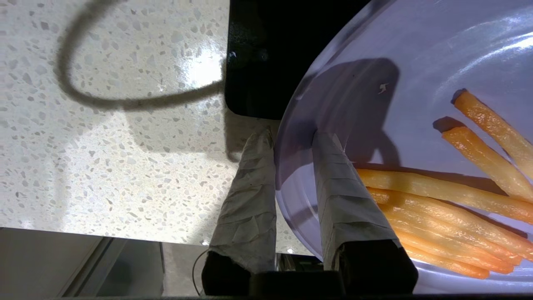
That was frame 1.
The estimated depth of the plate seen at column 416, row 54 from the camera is 10.9 cm.
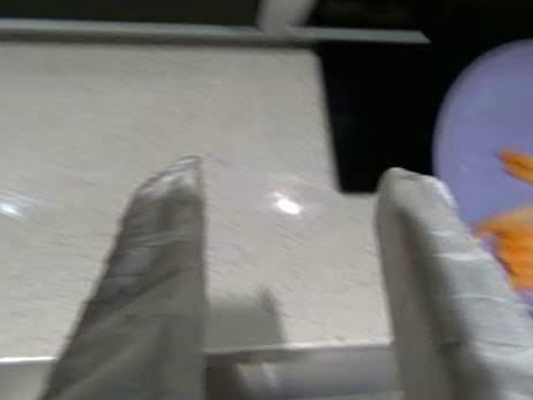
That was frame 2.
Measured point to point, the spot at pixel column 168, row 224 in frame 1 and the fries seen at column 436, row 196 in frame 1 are 15.9 cm apart.
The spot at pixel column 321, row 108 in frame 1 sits 12.1 cm from the camera.
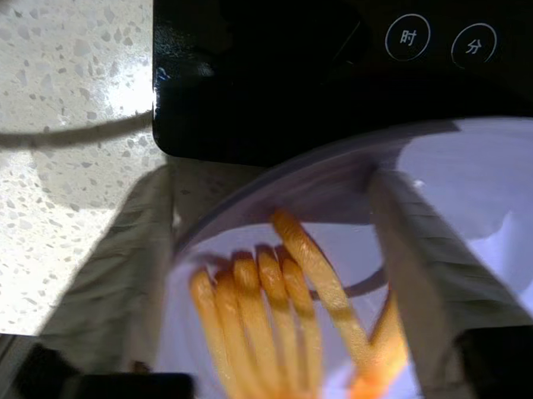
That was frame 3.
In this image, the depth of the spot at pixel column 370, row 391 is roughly 16.0 cm.
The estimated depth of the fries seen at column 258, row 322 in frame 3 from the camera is 14.0 cm.
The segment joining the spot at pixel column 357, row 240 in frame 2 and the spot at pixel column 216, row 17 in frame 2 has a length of 17.3 cm.
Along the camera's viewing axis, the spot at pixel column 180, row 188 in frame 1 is 16.2 cm out.
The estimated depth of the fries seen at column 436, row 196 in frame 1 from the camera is 13.7 cm.
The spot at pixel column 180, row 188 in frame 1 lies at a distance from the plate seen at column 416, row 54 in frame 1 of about 13.9 cm.
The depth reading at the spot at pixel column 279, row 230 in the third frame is 12.8 cm.
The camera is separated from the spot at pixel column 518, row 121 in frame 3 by 11.8 cm.
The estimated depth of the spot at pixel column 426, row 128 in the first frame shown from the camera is 12.7 cm.
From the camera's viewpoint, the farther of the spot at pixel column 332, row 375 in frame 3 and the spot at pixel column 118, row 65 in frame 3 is the spot at pixel column 332, row 375 in frame 3.
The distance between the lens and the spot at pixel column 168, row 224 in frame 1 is 17.7 cm.
